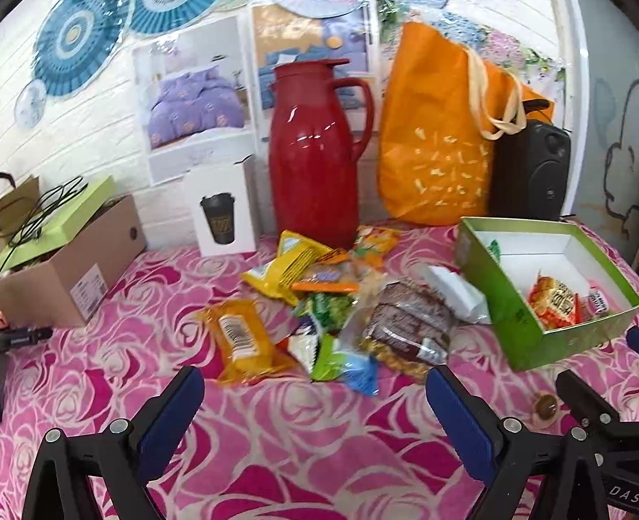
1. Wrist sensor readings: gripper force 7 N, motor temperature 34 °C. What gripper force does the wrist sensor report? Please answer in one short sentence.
The reported gripper force is 7 N.
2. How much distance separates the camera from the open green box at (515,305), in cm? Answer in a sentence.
It's about 22.5 centimetres away.
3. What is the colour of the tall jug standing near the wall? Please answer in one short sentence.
The tall jug is red.
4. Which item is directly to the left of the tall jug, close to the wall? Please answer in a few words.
A white box picturing a black cup
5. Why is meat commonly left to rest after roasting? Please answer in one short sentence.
Resting helps the meat retain its juices when it is carved.
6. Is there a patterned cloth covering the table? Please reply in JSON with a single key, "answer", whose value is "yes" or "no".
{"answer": "yes"}
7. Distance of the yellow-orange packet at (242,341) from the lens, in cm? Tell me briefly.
22.3 centimetres from the camera.
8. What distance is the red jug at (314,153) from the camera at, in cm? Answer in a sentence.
I'd estimate 35.4 centimetres.
